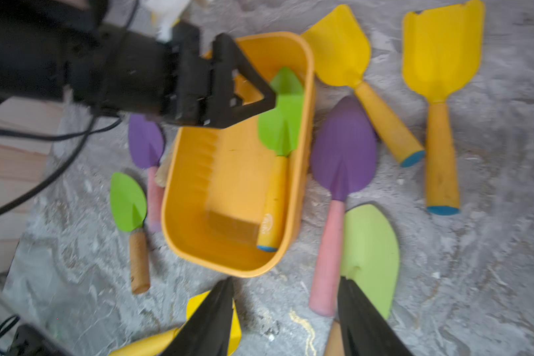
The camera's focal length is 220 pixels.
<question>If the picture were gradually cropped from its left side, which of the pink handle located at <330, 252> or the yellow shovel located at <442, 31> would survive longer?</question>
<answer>the yellow shovel</answer>
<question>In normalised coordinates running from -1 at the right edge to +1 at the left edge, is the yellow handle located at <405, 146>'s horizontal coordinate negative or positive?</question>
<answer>negative</answer>
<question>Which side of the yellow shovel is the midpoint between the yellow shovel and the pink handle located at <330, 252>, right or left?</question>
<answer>left</answer>
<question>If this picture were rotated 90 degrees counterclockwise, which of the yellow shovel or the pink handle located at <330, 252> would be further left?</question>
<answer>the yellow shovel</answer>
